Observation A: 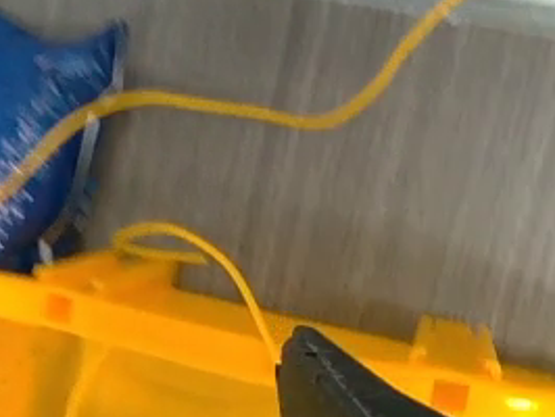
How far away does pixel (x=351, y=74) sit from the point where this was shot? about 25 centimeters
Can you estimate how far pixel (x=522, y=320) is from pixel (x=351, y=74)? about 8 centimeters
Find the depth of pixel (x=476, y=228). about 24 centimeters
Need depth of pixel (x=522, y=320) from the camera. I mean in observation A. about 24 centimeters
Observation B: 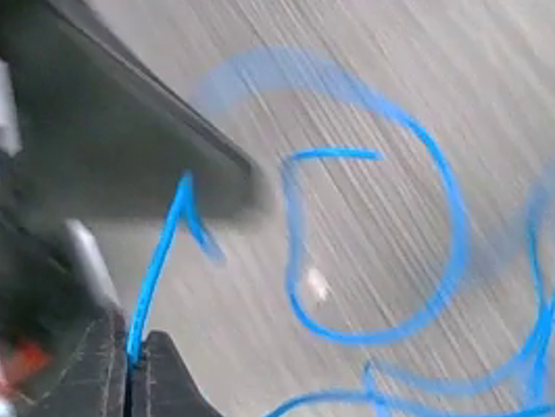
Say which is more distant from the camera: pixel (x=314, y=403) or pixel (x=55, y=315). pixel (x=55, y=315)
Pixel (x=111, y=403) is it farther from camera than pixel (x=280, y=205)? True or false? false
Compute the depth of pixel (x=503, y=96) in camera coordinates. about 36 centimeters
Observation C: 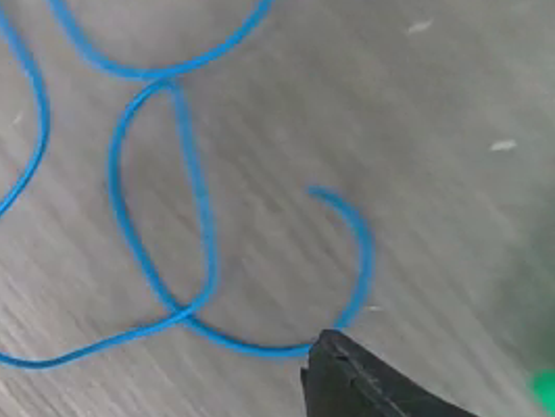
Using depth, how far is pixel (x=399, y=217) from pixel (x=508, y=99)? about 4 centimeters
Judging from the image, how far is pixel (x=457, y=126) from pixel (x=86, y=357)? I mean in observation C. about 11 centimeters
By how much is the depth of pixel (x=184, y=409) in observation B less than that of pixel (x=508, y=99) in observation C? 10 centimeters
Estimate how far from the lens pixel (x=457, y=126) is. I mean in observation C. about 20 centimeters
